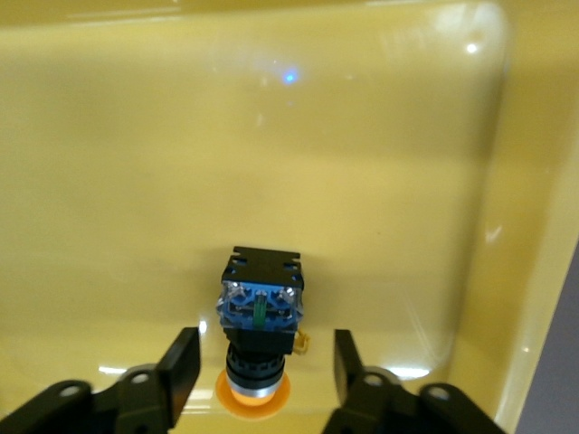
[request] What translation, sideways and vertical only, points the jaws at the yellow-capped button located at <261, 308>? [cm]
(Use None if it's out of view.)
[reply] left 0.2 cm, up 2.4 cm
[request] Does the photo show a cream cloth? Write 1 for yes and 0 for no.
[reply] 0
